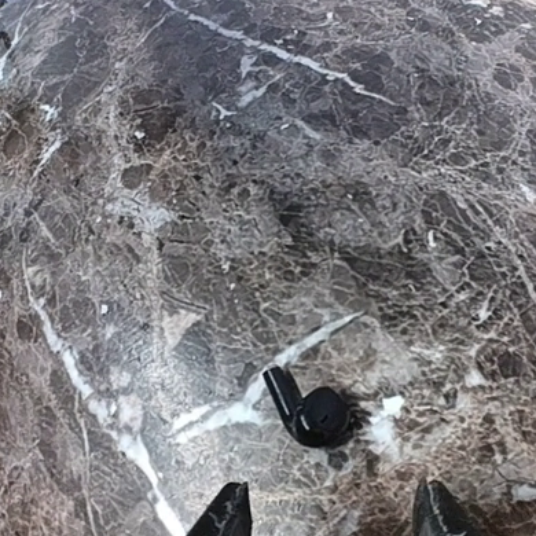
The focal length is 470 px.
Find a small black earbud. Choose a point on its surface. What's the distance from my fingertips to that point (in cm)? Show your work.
Where the fingertips would meet: pixel (332, 504), depth ≈ 9.4 cm
Small black earbud: pixel (320, 418), depth ≈ 12.7 cm
Ahead = object depth - fingertip depth = 12.7 - 9.4 = 3.3 cm
Right of the fingertips ≈ -0.3 cm
Down from the fingertips ≈ -0.9 cm
Total distance = √(ahead² + right² + down²) = √(3.3² + (-0.3)² + (-0.9)²) = 3.4 cm
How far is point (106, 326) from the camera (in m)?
0.165
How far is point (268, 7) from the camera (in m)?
0.256
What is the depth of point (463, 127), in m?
0.178
